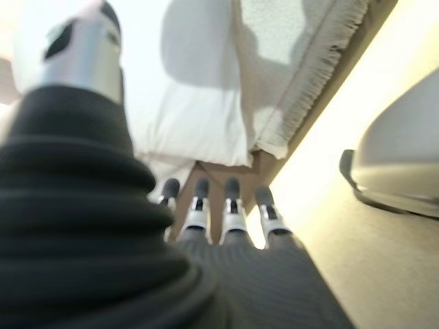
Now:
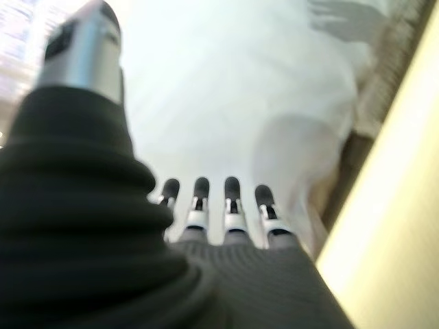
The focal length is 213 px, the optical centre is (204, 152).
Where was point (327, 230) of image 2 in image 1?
hidden
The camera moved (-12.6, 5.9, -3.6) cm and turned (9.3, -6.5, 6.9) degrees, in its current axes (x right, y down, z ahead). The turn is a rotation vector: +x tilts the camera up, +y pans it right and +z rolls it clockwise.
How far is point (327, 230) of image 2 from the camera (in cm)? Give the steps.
Match in image 1: hidden, so can't triangulate
Depth ≈ 46.0 cm
